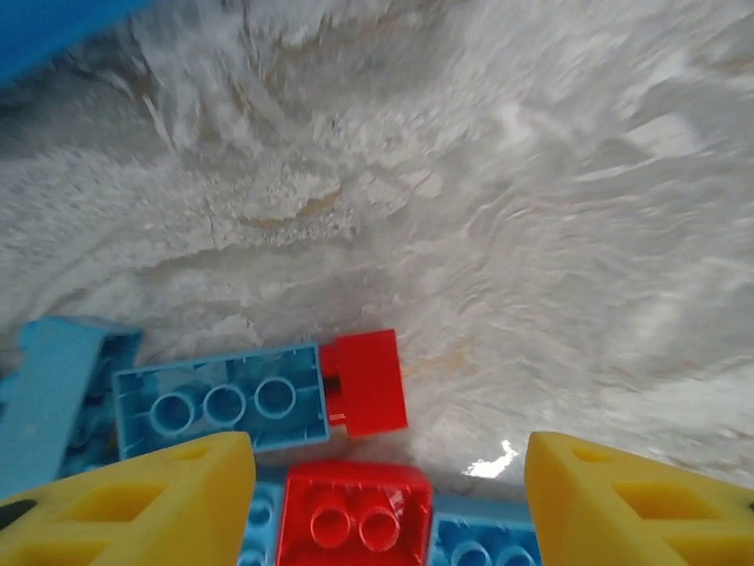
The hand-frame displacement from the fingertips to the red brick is 1.1 cm left, 6.1 cm down and 3.5 cm forward.
